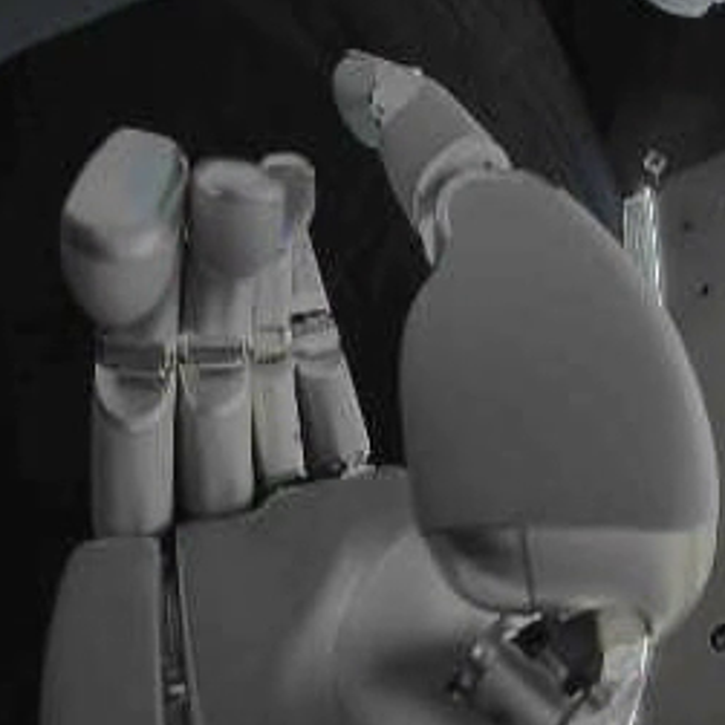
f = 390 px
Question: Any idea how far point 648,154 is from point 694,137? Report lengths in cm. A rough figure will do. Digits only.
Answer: 41

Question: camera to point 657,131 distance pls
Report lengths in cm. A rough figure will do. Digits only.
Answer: 226

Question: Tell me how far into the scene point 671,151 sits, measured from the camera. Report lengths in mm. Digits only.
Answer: 2320

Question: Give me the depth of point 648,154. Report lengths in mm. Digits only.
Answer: 2435

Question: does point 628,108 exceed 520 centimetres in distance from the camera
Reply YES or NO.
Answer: NO

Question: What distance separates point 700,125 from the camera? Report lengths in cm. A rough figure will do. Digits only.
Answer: 205

